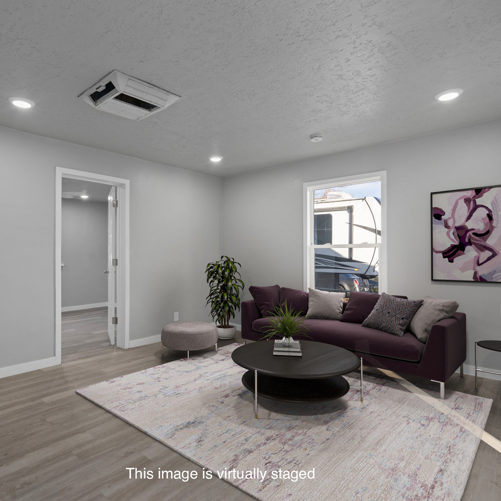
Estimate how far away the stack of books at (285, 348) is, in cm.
318.2
